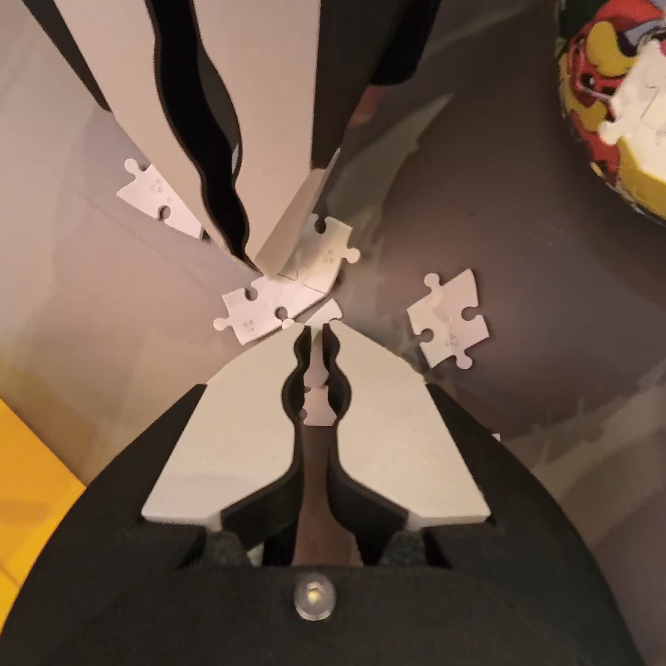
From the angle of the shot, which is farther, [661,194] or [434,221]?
[434,221]

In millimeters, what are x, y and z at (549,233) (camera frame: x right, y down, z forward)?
(81, -37, 140)

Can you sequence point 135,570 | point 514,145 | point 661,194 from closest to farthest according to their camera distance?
point 135,570
point 661,194
point 514,145

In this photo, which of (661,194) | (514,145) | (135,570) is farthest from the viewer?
(514,145)

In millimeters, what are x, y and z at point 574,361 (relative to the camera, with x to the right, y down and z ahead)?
(94, 13, 141)

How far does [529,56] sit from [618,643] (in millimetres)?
171

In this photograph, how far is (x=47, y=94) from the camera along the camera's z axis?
0.491 ft

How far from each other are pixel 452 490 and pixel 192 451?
5.4 centimetres

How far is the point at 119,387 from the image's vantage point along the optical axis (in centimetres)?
15.5

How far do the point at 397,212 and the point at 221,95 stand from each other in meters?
0.073

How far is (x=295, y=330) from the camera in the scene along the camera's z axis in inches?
4.64

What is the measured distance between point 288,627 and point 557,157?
16.6cm

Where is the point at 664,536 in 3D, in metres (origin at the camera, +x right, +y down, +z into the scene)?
(0.133, 0.083, 0.142)

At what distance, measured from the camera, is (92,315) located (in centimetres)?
15.4

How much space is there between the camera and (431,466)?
7.1 cm

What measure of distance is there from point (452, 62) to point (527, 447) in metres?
0.152

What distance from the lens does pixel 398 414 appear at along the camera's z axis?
3.33 inches

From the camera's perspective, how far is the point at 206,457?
0.233ft

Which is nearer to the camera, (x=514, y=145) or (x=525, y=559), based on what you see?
(x=525, y=559)

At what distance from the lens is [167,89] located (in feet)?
0.277

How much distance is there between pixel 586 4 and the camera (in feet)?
0.265

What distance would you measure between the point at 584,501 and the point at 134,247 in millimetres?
218

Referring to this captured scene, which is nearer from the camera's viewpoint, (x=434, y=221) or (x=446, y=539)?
(x=446, y=539)
